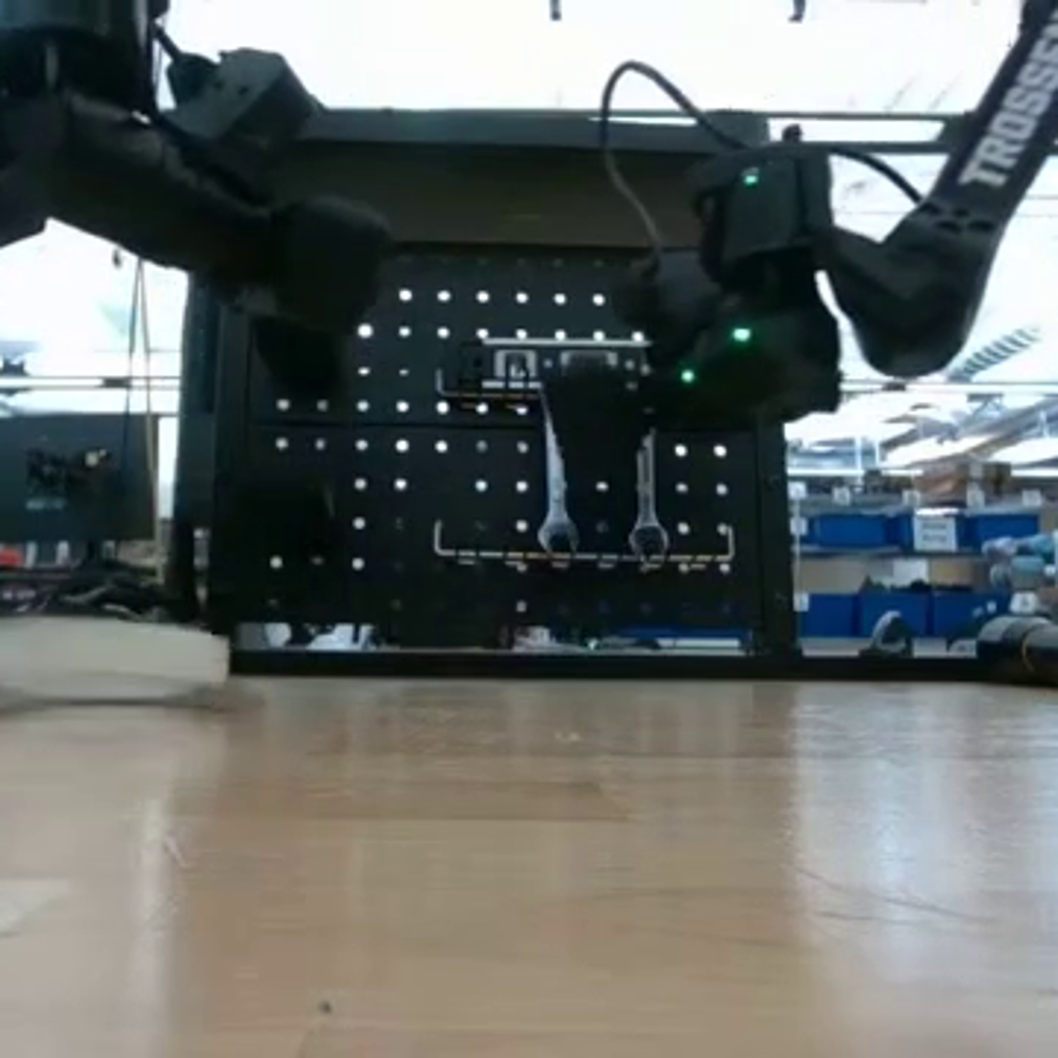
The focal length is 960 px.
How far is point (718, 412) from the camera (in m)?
0.559
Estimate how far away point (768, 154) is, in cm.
51.7
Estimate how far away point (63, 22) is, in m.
0.400
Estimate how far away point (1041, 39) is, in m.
0.467
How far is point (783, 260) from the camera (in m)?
0.514
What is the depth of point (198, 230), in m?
0.453
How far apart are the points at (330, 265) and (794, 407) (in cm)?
24.8
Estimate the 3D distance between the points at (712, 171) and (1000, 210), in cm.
14.5
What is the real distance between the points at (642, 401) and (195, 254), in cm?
28.8
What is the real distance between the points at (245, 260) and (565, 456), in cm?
22.8
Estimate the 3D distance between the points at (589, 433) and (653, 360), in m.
0.064
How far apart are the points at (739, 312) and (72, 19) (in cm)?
34.9
